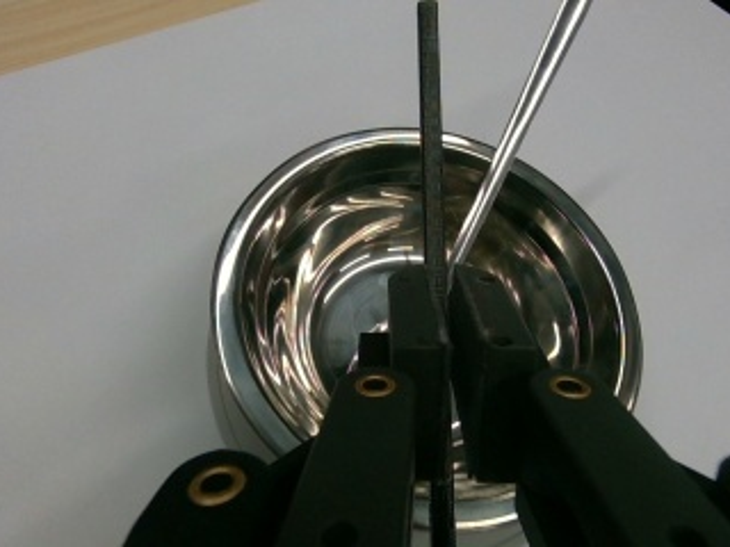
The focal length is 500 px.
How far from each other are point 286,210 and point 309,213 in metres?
0.011

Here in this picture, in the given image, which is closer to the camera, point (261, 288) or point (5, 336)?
point (261, 288)

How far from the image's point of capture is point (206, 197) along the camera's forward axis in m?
0.223

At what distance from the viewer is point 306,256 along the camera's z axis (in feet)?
0.604

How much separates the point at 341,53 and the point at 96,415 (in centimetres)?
21.7

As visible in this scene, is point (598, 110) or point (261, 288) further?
point (598, 110)

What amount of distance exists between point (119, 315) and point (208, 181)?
2.79 inches

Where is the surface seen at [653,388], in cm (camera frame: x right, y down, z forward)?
(12.5, 5.0, 20.5)

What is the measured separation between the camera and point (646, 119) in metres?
0.291

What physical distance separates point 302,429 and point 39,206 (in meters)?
0.155

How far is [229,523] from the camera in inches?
2.08

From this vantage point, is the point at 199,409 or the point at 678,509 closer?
the point at 678,509

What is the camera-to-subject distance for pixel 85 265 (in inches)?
7.88

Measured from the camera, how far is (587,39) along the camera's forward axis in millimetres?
322

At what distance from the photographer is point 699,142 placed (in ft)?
0.946

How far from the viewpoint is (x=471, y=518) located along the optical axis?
0.398 ft

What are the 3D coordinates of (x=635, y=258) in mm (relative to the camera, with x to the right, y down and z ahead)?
(135, -7, 238)
